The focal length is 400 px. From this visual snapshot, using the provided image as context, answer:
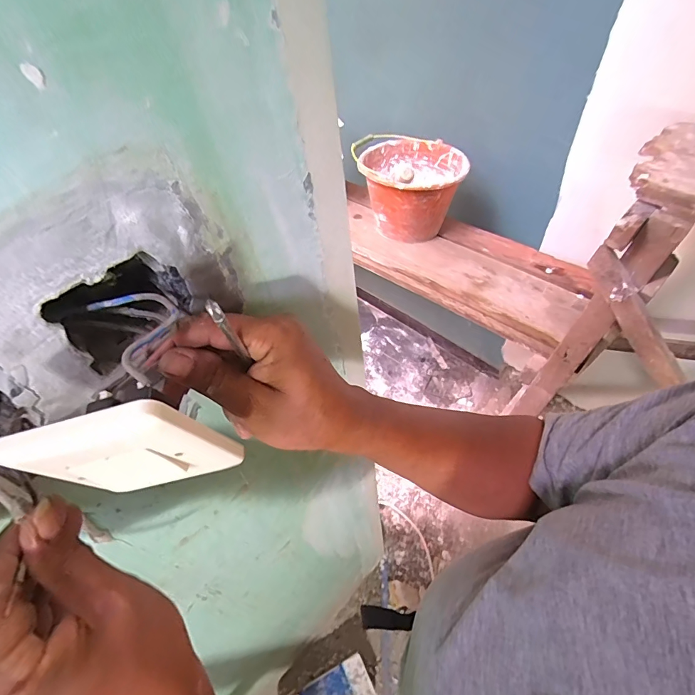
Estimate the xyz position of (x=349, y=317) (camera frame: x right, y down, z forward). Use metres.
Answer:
(0.002, -0.029, 0.386)

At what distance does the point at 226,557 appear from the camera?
470mm

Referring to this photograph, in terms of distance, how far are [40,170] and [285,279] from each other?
15.7cm

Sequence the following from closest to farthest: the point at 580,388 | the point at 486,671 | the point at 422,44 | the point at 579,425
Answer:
the point at 486,671
the point at 579,425
the point at 422,44
the point at 580,388

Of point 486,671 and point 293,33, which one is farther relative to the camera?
point 486,671

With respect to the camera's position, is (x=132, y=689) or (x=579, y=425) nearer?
(x=132, y=689)

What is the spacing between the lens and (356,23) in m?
1.09

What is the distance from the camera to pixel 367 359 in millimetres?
1990

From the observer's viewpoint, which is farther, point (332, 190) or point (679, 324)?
point (679, 324)

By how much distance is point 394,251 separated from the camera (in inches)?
44.20

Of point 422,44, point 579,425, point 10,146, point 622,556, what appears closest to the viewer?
point 10,146

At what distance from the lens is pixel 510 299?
0.98 meters

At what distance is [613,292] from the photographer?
671 millimetres

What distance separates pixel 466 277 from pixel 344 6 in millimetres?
788

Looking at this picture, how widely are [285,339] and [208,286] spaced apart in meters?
0.06

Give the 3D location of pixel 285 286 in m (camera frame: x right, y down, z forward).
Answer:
(-0.047, -0.046, 0.300)

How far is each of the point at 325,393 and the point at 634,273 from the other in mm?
647

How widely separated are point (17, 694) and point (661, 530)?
12.12 inches

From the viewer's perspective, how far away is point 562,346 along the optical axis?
2.701 feet

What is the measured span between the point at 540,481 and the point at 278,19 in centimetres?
37.2

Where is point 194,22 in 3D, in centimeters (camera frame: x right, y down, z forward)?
(-6.7, -14.1, 17.4)

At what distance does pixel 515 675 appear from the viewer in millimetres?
260

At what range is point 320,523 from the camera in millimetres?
684
